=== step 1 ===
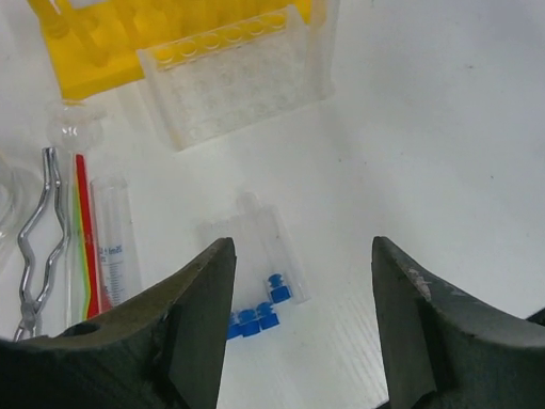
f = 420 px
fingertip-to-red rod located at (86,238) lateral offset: Left: 155 millimetres.
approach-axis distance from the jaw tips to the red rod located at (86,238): 84 millimetres.
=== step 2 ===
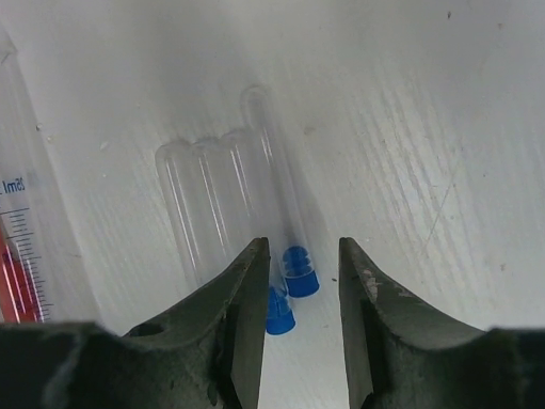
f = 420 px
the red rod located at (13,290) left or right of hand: Left.
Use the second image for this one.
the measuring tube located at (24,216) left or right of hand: Left.
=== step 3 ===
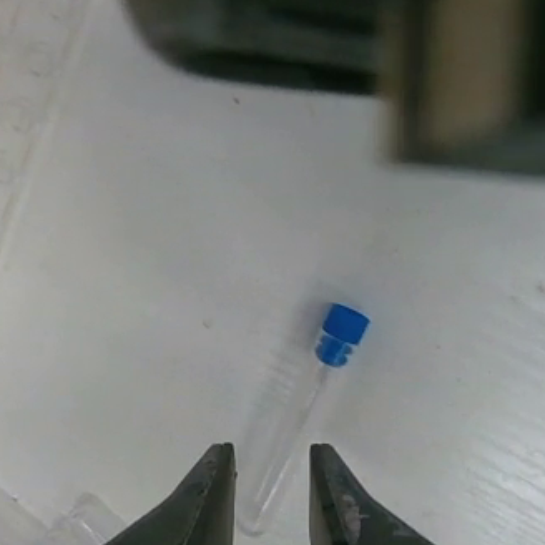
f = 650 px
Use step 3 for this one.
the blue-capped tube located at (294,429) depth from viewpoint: 214 millimetres.
